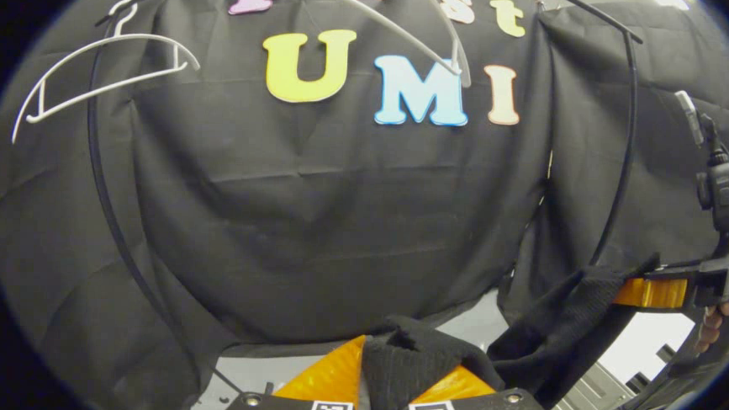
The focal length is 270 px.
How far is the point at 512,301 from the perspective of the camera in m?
1.031

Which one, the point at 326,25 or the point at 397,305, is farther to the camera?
the point at 397,305

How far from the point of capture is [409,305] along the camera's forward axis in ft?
3.428

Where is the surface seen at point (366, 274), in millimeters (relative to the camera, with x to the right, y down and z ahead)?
(4, 292, 960)

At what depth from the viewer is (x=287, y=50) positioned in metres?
0.705

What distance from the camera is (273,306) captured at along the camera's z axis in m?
0.931

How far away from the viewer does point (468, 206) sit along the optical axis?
2.983ft

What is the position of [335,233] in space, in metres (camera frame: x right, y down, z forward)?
(-0.096, 0.109, 0.889)

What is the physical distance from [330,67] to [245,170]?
0.457 metres

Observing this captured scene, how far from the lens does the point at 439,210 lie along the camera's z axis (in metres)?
0.905

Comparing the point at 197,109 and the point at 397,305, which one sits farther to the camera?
the point at 397,305

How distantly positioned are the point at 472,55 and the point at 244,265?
115.8cm

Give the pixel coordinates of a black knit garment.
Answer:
(560, 323)

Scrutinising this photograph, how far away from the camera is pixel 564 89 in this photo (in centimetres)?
70.1

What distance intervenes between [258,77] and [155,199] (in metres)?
0.604

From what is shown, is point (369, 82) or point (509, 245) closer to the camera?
point (369, 82)

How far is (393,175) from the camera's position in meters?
0.850

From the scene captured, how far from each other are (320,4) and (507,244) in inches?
50.57
